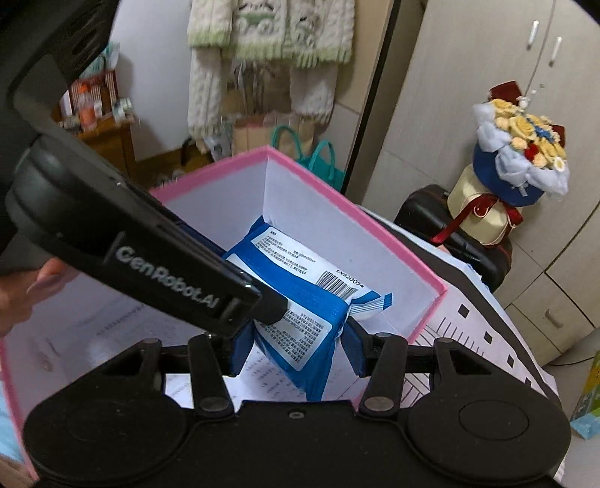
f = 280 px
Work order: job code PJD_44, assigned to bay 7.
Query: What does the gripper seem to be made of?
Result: It seems to be made of black plastic.
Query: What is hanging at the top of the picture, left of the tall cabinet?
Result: Knitted clothing
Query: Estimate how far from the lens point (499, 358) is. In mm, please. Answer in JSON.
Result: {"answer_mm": 280}
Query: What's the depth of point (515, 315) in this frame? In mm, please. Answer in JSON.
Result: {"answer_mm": 788}
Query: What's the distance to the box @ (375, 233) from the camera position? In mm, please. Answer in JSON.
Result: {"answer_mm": 212}
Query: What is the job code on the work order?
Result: PJD_44
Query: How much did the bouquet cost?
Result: Can't tell from the photo.
